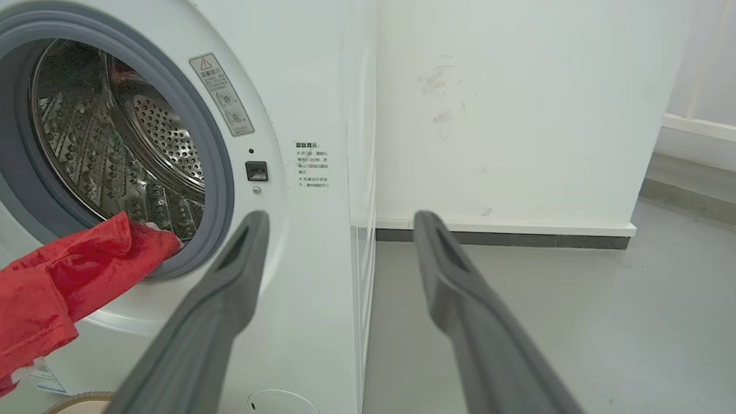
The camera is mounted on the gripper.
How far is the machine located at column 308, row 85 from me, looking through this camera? The camera is 12.4 inches from the machine located at column 308, row 85.
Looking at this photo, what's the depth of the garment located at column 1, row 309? It's 10.5 inches away.
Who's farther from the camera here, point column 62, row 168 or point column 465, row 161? The farther one is point column 465, row 161.
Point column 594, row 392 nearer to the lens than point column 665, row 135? yes
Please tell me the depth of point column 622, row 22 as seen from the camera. Somewhere near 30.5 inches.
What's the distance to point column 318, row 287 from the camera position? I'd estimate 16.8 inches.
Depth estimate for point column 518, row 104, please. Approximately 34.9 inches.
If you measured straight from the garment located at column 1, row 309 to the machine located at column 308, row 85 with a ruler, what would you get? Roughly 12.4 inches.
